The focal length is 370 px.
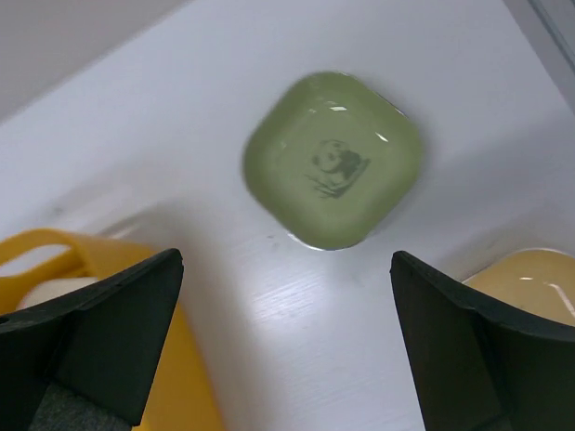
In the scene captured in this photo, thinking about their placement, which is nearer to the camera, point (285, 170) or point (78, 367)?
point (78, 367)

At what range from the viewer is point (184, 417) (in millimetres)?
303

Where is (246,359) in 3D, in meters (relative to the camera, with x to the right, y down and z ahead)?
(-0.040, 0.143, 0.363)

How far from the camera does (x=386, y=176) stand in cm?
33.7

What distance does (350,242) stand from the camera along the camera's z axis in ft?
1.117

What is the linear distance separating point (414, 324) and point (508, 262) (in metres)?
0.219

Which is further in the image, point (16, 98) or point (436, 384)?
point (16, 98)

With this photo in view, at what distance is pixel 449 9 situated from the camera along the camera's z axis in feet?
1.107

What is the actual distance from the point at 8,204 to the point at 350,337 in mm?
438

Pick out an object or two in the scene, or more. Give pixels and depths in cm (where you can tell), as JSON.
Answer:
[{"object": "yellow-orange plate", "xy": [532, 288], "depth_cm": 29.7}, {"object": "bin", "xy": [49, 246]}, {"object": "green plate", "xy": [333, 158], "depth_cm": 35.3}]

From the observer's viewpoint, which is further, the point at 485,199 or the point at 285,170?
the point at 285,170

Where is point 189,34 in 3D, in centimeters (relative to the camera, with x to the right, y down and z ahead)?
(-11.0, -20.3, 40.8)

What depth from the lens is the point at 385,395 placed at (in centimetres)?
32.8

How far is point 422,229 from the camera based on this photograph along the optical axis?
1.082ft

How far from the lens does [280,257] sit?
36.2cm

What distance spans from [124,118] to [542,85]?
42.8 cm

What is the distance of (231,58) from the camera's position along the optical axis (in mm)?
392

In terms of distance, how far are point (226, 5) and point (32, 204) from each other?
0.329 metres
